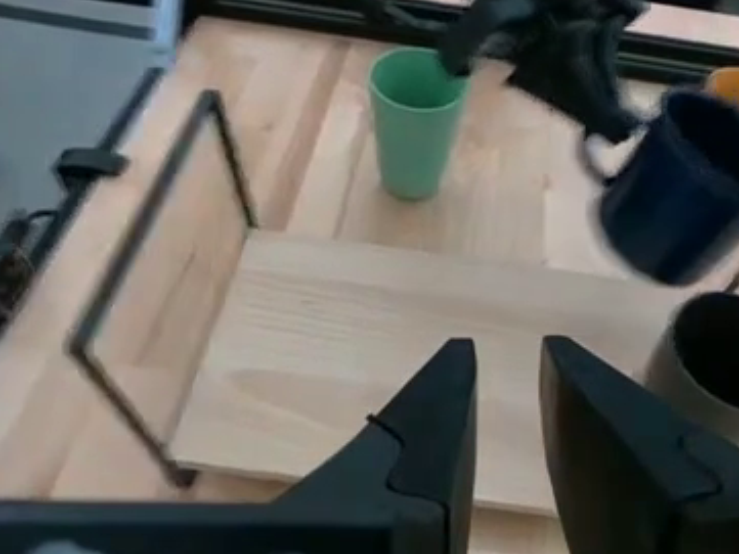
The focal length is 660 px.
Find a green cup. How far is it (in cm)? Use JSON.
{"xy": [418, 93], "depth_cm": 60.2}
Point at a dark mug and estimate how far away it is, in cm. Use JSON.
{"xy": [705, 178], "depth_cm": 35.8}
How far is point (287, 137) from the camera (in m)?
0.67
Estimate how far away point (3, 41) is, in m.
2.05
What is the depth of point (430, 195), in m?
0.64
